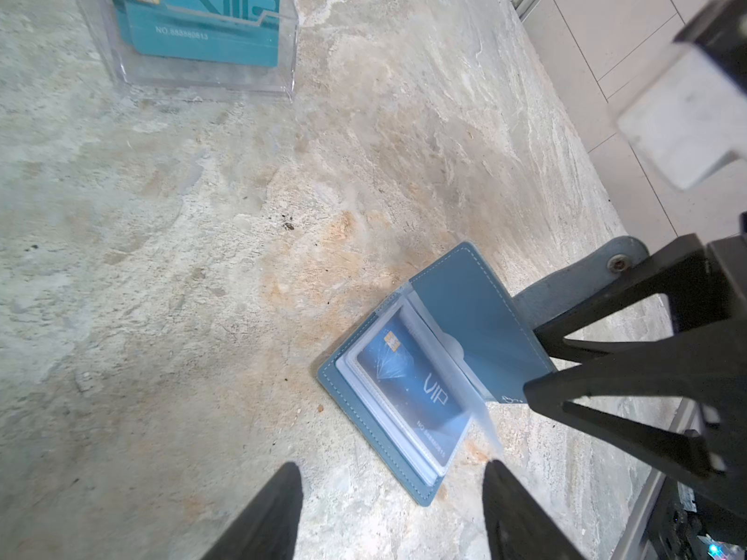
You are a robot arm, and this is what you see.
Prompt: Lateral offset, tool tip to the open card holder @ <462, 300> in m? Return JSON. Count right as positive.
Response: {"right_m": 0.044}

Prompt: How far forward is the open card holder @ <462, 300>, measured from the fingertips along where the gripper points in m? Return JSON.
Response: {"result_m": 0.102}

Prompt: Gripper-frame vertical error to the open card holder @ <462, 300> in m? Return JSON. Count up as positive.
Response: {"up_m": 0.004}

